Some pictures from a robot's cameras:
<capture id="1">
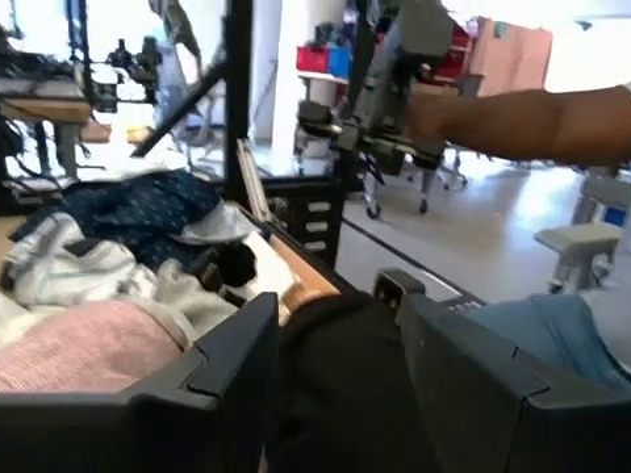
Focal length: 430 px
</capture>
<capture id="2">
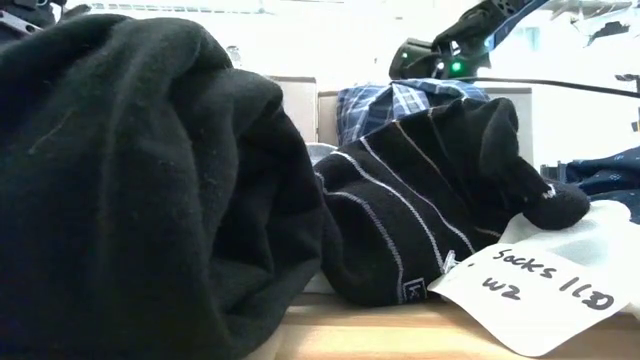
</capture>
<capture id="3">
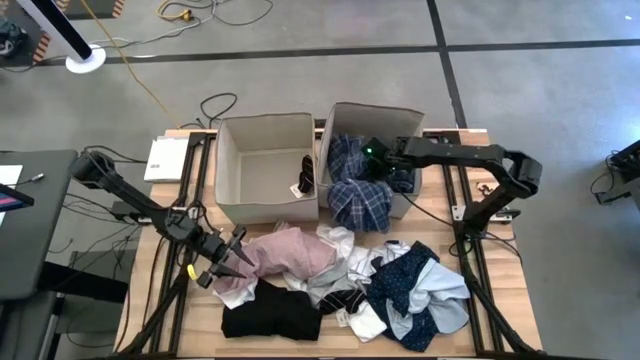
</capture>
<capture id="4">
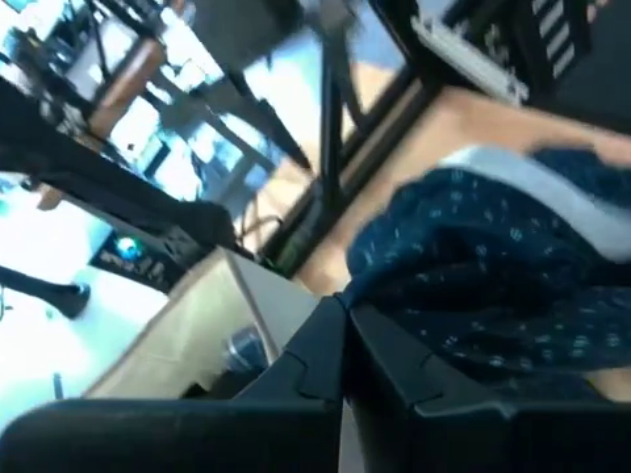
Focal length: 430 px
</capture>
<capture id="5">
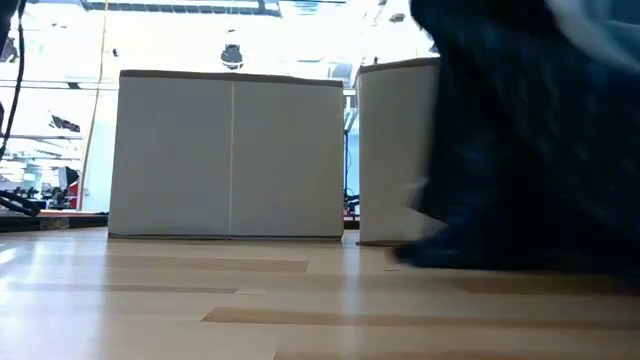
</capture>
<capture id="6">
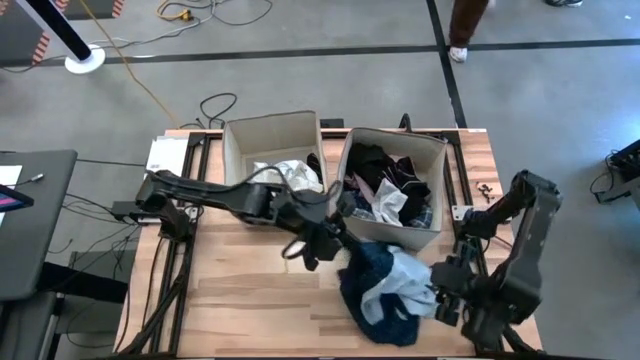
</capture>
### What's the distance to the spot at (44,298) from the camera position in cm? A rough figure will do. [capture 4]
Approximately 270 cm.

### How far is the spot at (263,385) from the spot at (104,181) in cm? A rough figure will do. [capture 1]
About 48 cm, straight-line.

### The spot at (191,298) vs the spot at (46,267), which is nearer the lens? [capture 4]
Looks like the spot at (191,298).

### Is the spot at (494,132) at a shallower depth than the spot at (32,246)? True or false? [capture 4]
true

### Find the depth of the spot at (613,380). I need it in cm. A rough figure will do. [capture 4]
Depth: 33 cm.

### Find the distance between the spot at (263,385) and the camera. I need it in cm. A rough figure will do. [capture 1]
I'd estimate 8 cm.

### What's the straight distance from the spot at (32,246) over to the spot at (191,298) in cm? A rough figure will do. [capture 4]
Roughly 340 cm in a straight line.

